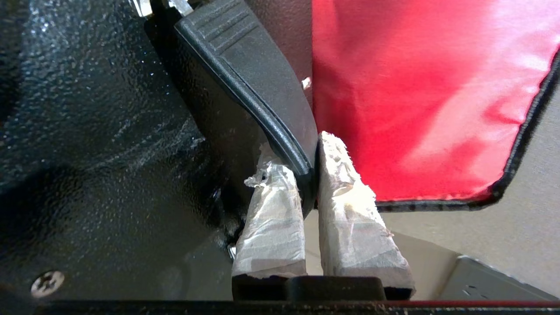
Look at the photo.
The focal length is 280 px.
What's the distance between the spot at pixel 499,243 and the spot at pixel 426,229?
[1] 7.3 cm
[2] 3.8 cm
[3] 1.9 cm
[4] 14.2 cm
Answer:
[1]
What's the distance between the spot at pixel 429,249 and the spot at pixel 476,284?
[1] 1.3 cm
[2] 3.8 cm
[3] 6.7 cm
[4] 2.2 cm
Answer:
[3]
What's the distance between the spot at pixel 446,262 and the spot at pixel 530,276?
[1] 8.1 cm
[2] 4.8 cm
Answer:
[1]
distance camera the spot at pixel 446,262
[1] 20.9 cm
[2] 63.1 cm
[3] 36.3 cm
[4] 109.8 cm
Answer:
[3]
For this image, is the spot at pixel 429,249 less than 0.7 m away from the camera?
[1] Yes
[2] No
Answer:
[1]
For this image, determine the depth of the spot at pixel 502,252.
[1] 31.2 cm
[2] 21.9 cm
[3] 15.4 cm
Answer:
[1]
